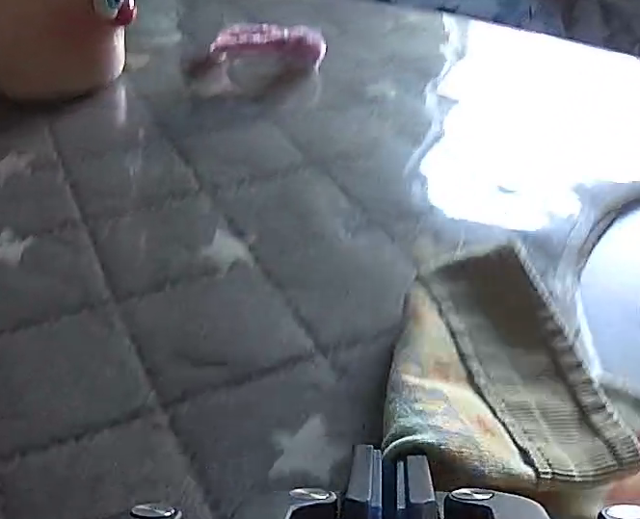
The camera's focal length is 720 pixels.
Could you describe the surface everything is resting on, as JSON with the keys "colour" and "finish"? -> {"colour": "grey", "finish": "shiny"}
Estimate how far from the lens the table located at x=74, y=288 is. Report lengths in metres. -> 0.248
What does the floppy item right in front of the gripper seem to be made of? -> Woven or knitted fabric
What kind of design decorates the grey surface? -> It has pale stars scattered among crossing lines that form a diamond-like grid.
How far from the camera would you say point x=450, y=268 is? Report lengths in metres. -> 0.254
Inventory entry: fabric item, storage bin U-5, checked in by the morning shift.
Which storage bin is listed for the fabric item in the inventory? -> The fabric item is listed in storage bin U-5.
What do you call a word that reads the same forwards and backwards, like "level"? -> A word that reads the same in both directions is called a palindrome.
